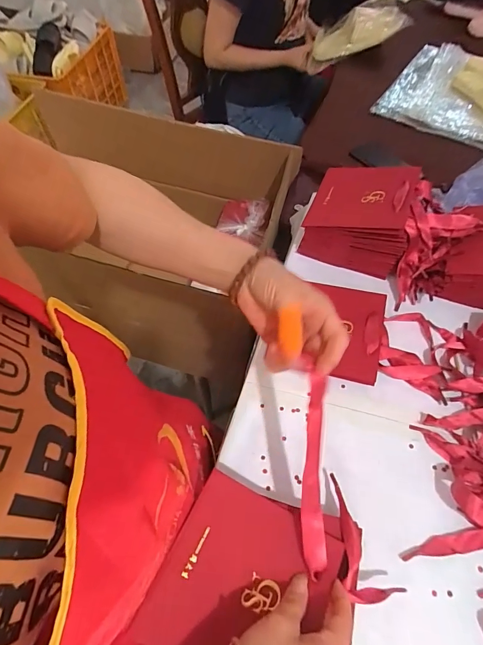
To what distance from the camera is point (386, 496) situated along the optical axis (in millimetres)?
405

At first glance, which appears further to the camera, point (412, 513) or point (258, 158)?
point (258, 158)

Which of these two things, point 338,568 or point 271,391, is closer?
point 338,568

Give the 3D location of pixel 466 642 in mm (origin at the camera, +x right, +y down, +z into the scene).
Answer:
(204, 290, 339)

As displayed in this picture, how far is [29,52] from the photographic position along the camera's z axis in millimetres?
2003

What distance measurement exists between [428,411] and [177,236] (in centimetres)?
35.6

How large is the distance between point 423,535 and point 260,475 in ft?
0.574

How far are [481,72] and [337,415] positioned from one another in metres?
1.098

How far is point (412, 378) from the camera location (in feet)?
1.518

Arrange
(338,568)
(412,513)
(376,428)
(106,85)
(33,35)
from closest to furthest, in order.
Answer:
(338,568) < (412,513) < (376,428) < (33,35) < (106,85)

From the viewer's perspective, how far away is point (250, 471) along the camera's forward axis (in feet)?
1.361

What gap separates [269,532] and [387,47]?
1354 millimetres

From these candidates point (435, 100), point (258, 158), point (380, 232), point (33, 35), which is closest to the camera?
point (380, 232)

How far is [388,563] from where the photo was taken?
37.0 cm

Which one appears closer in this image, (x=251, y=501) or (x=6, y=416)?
(x=6, y=416)

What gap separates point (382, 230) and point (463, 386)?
219mm

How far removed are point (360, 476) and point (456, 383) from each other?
0.532 ft

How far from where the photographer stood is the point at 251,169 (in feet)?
2.759

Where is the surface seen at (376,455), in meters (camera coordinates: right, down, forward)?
(0.154, 0.153, 0.428)

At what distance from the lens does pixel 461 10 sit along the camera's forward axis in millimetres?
1298

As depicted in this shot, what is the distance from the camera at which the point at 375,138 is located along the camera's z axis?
980mm

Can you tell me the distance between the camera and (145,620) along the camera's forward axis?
0.294 m

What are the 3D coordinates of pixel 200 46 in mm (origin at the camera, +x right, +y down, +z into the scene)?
(-171, -1147, 1555)
